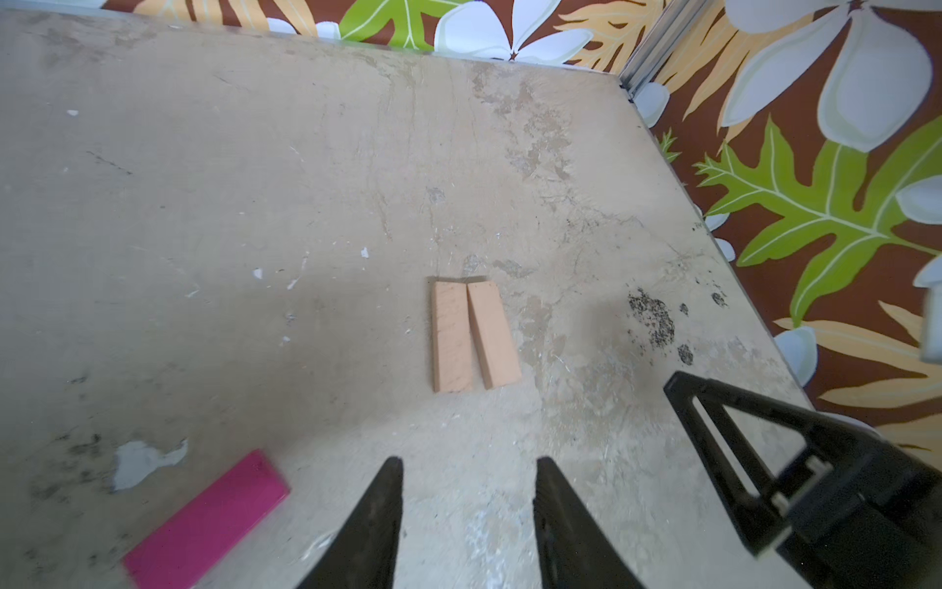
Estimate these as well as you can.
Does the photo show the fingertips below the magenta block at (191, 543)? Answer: no
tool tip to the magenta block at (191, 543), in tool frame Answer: 129 mm left, 81 mm down, 29 mm forward
